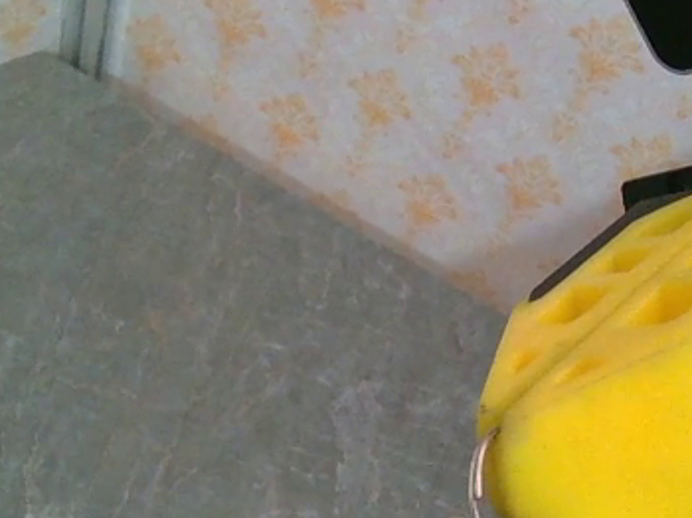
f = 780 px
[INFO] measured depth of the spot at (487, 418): 96 mm
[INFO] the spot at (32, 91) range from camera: 673 mm
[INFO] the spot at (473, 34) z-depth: 600 mm
